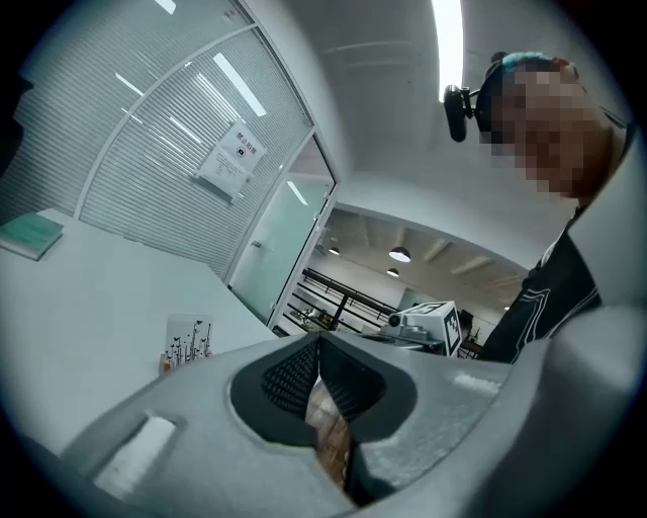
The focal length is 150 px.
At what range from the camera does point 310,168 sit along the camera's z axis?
1.938 metres

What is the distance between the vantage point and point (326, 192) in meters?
2.172

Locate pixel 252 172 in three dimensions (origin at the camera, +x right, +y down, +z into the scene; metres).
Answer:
(-0.536, -0.658, 1.036)

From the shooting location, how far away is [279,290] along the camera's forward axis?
2038 mm

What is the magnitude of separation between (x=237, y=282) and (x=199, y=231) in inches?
66.66

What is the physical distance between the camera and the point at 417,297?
572.2 centimetres

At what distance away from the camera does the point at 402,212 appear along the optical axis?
185.0cm

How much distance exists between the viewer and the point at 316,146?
1.572 m

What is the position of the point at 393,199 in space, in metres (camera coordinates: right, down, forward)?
(1.010, -0.806, 1.948)

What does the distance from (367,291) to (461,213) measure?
481.9 centimetres

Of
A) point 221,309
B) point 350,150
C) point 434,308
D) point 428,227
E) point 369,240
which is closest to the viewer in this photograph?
point 434,308

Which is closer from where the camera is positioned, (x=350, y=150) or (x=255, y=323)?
(x=255, y=323)

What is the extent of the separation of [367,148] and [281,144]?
6.504 feet

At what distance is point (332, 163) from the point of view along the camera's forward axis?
6.041 ft

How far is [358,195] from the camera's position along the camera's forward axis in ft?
7.079

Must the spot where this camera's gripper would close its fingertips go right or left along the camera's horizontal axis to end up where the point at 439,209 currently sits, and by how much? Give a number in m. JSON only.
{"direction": "right", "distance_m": 1.546}

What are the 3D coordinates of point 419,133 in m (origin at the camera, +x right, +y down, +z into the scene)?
(1.532, -1.958, 1.761)

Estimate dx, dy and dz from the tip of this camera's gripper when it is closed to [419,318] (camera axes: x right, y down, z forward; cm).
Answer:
(12.2, 2.8, 6.6)

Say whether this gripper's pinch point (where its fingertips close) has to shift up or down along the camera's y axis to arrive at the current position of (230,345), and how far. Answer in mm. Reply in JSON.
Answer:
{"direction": "down", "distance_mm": 210}

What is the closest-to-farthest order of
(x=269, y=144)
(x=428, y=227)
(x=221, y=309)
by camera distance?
(x=221, y=309) → (x=269, y=144) → (x=428, y=227)

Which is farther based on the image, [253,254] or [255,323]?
[253,254]

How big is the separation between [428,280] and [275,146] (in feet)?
22.422

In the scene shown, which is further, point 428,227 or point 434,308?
point 428,227

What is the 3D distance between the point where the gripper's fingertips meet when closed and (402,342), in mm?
106

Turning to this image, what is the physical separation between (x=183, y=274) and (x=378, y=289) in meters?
6.226

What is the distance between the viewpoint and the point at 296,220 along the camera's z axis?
2200 mm

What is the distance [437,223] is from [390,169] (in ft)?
3.700
